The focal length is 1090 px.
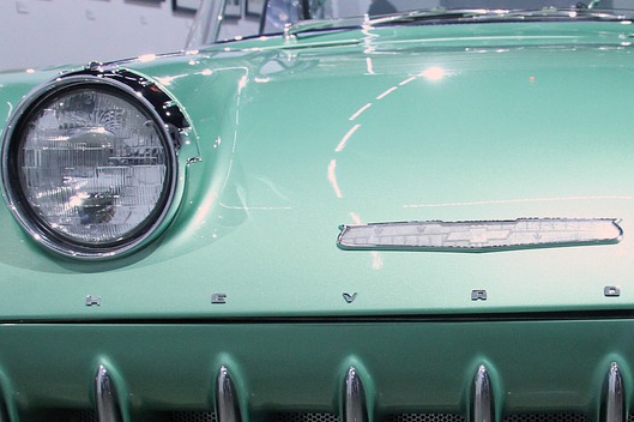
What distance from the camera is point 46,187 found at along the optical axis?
133 centimetres

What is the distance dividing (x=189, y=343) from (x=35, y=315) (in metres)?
0.18

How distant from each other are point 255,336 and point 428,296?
0.64ft

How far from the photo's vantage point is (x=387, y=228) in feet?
4.03

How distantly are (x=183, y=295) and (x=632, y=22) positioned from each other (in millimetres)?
1140

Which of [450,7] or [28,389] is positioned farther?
[450,7]

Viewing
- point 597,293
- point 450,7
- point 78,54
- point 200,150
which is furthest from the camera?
point 78,54

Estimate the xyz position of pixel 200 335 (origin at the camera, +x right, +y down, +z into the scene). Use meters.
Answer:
(-0.13, 0.14, 1.23)

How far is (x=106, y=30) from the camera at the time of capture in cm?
710

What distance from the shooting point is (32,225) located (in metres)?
1.31

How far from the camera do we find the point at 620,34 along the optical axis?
1.83m

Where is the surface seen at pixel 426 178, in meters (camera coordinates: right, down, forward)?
(0.13, -0.04, 1.28)

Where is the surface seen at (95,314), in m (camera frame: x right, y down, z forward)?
(-0.24, 0.12, 1.26)

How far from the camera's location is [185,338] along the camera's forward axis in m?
1.23

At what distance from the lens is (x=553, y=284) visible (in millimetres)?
1149

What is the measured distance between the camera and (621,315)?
1132 millimetres

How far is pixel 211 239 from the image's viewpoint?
4.20 ft

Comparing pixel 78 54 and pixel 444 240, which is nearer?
pixel 444 240

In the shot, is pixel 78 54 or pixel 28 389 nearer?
pixel 28 389

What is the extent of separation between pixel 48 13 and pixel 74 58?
426 millimetres

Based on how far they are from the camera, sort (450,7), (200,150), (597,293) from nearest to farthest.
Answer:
(597,293)
(200,150)
(450,7)

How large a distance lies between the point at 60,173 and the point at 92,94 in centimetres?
10

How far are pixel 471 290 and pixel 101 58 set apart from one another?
21.2 ft
